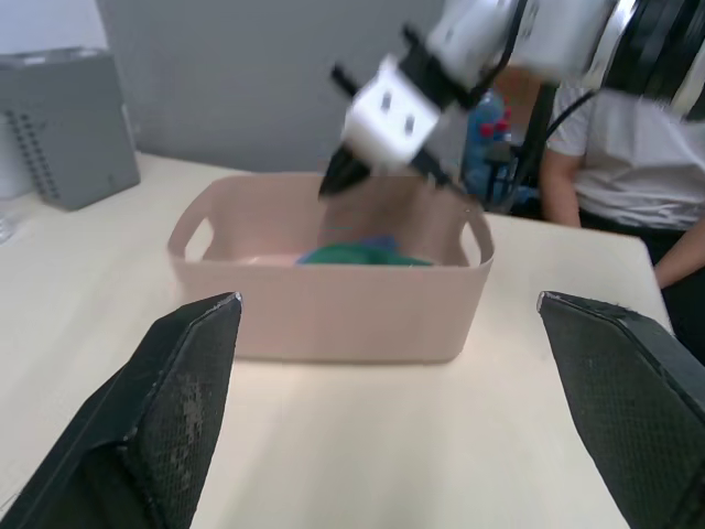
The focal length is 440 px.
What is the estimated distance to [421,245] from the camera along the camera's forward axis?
442 mm

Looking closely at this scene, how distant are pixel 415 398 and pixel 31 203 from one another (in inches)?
23.38

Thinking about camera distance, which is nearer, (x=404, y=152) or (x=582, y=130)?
(x=404, y=152)

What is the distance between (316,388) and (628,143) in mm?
844

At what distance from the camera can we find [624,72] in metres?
0.24

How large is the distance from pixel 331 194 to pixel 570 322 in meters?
0.30

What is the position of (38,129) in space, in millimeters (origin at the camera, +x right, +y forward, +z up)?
(-372, 515, 153)

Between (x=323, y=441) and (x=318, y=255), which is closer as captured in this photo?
(x=323, y=441)

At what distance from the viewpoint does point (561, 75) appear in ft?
0.85

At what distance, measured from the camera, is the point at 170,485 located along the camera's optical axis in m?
0.06

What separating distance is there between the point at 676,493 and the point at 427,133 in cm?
22.7

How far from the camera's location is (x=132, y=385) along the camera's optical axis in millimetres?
61

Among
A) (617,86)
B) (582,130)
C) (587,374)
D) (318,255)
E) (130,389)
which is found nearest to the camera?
(130,389)

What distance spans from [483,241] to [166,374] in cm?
28.9

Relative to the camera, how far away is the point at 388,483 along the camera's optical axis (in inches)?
10.28

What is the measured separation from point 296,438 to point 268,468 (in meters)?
0.03

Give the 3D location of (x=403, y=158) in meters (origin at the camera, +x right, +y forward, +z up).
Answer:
(0.031, 0.255, 0.059)

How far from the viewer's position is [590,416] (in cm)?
8.1

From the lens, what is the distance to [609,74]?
24.8 cm

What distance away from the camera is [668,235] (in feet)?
2.92

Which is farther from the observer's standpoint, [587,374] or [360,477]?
[360,477]

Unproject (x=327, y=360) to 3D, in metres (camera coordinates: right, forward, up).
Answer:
(-0.018, 0.341, -0.080)

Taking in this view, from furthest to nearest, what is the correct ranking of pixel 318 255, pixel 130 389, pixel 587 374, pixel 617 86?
pixel 318 255
pixel 617 86
pixel 587 374
pixel 130 389
